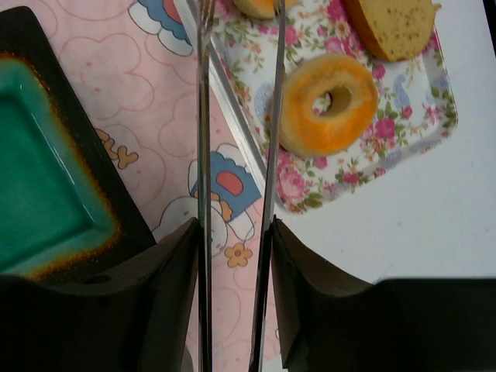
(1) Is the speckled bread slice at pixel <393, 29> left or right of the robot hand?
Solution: right
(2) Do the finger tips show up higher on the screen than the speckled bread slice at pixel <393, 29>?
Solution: nope
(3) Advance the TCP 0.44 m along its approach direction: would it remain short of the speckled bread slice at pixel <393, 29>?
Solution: nope
